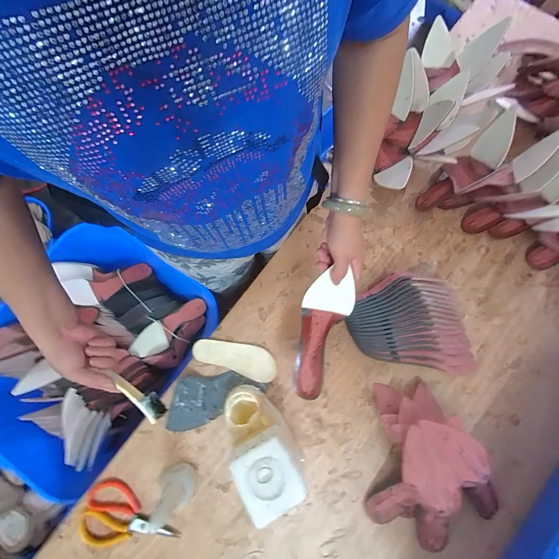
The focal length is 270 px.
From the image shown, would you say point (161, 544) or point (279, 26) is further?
point (161, 544)

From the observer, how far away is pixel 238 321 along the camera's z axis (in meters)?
0.628

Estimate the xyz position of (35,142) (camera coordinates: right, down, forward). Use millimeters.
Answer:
(-155, -87, 174)

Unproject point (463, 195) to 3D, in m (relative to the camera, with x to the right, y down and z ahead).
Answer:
(0.424, -0.193, 0.632)

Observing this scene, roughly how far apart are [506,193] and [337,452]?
711 millimetres

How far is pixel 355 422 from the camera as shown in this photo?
59.3 centimetres

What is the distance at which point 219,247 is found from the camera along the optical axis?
373 millimetres

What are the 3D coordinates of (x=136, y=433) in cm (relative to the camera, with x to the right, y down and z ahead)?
(-30.8, 33.0, 58.9)

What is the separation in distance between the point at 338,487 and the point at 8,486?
51.65 inches

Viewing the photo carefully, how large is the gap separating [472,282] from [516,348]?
0.188 metres

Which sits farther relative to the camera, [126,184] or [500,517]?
[500,517]

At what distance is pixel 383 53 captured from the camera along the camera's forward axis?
0.315 m

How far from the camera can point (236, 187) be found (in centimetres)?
27.0

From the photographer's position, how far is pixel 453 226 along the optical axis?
27.54 inches

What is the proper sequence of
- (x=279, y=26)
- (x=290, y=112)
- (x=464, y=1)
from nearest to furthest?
(x=279, y=26) < (x=290, y=112) < (x=464, y=1)

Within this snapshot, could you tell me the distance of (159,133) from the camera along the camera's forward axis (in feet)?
0.611

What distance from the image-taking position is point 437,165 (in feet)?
2.340

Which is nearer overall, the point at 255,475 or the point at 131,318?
the point at 255,475

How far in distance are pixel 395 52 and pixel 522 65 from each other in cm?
78.5

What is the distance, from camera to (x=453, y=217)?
0.696 meters

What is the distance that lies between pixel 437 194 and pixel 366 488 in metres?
0.684

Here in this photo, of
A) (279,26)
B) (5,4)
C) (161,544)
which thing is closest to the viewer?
(5,4)

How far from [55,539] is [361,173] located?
0.869 metres
